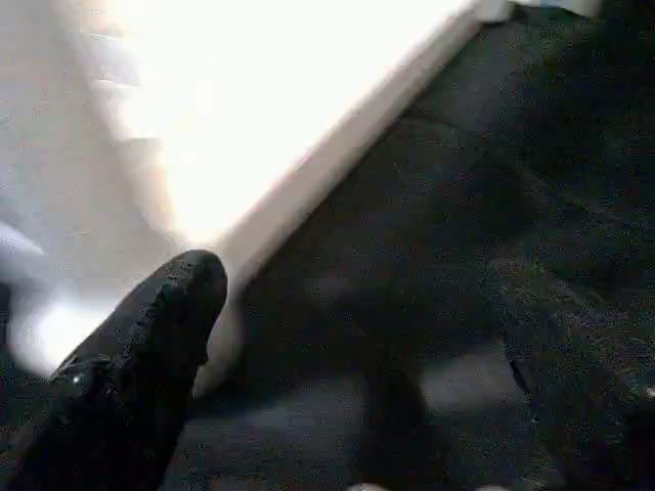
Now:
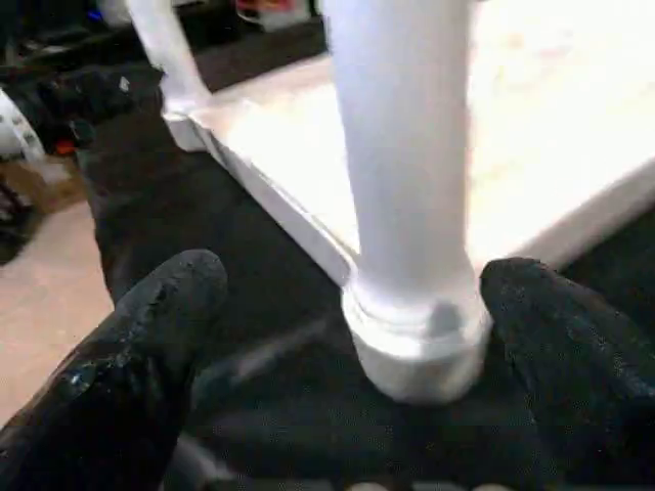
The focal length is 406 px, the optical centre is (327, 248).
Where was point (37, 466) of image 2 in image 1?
on the gripper
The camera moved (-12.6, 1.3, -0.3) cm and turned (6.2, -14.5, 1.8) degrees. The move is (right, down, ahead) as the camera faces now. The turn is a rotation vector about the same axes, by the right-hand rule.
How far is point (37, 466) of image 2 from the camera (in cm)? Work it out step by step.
In image 1: it moves with the camera, so can't triangulate
Depth by eye: about 5.2 cm
